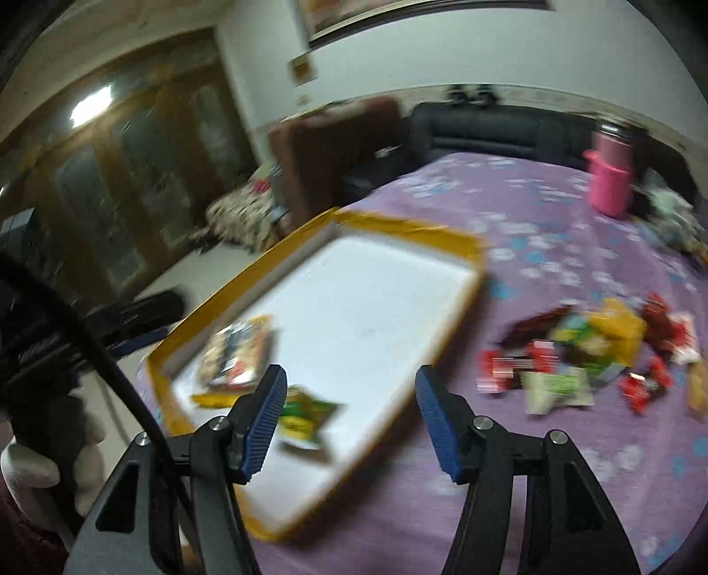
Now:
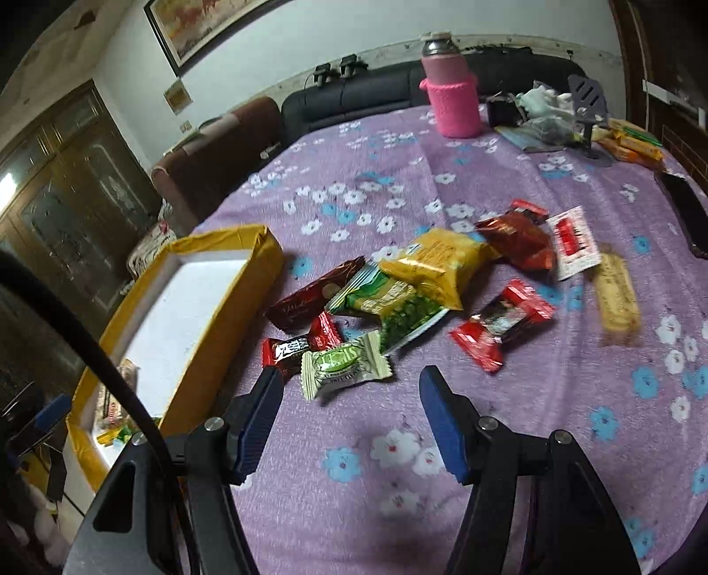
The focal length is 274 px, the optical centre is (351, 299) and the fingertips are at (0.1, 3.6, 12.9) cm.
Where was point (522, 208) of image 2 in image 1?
[658, 301]
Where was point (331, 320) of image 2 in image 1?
[545, 349]
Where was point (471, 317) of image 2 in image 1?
[630, 375]
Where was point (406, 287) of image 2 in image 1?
[605, 341]
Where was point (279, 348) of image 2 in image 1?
[504, 362]
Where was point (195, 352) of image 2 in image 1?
[426, 346]
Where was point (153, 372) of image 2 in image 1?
[312, 345]
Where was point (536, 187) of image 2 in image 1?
[664, 286]
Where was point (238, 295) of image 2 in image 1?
[467, 303]
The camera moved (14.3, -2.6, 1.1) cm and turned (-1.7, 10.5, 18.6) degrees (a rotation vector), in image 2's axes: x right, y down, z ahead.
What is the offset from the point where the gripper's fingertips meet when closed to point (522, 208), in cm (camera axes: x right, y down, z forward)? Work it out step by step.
In image 1: (658, 301)
Lens distortion: too large to triangulate
Depth ≈ 20.1 cm
Right of the camera ≈ 15.4 cm
Down from the camera ≈ -8.2 cm
Offset = (right, down, depth) - fingertips = (15.4, -8.2, 20.1) - (0.1, 3.6, 12.9) = (15.3, -11.8, 7.2) cm
Is that point where the fingertips would close? no
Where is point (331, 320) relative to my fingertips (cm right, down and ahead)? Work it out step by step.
In image 1: (545, 349)
Lens distortion: too large to triangulate
Depth ≈ 19.3 cm
Right of the camera = (x - centre x) · depth / focal length = (331 - 351) · 19.3 / 274 = -1.4 cm
Down from the camera = (y - centre y) · depth / focal length = (320 - 299) · 19.3 / 274 = 1.5 cm
Offset = (right, down, depth) - fingertips = (-1.4, 1.5, 19.3) - (0.1, 3.6, 12.9) = (-1.5, -2.1, 6.4) cm
Is that point where the fingertips would close? no
